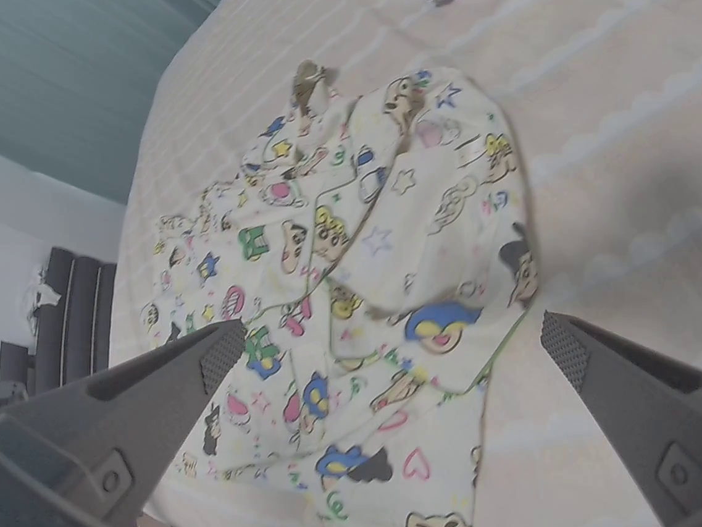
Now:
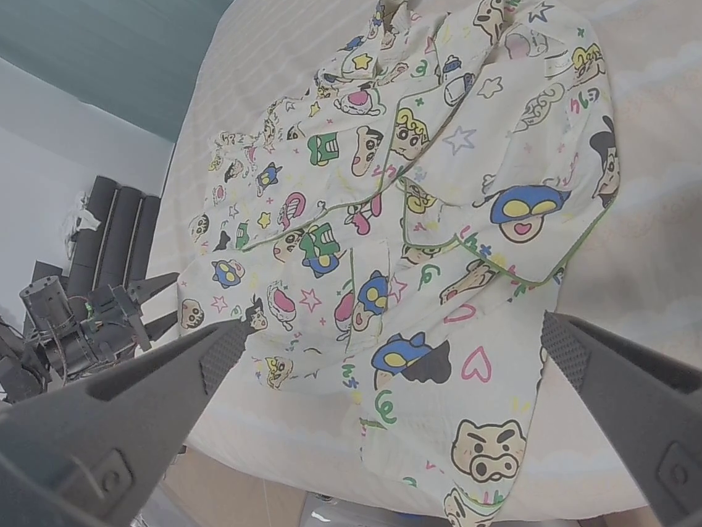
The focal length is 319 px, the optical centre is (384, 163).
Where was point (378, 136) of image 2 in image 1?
[302, 231]
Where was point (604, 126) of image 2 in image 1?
[514, 235]
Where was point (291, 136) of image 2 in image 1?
[224, 226]
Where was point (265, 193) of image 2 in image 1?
[207, 285]
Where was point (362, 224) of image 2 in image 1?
[295, 327]
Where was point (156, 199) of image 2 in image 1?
[113, 271]
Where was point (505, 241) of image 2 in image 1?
[425, 353]
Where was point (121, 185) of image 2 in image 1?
[78, 254]
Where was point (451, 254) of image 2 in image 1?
[375, 367]
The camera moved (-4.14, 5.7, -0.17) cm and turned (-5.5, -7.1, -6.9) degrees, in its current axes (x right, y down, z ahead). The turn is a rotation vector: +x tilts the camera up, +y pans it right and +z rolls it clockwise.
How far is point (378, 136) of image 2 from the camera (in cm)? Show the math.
Same point in image 1: (302, 231)
Lens distortion: small
Corrected for the turn = (302, 231) rotated by (5.5, 7.1, 6.9) degrees = (338, 191)
Shift in y = 191 - 136 = 55 px
Pixels from centre = 191 - 163 = 28 px
Depth = (focal length * move down - pixels from centre * move ahead) / shift = (319 * 5.7 - 28 * (-0.17)) / 55 = (1818.3 - (-4.76)) / 55 = 1823.06 / 55 = 33.1 cm
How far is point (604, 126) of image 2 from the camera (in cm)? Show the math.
Same point in image 1: (514, 235)
Lens distortion: too large to triangulate
Depth by eye: about 17.0 cm
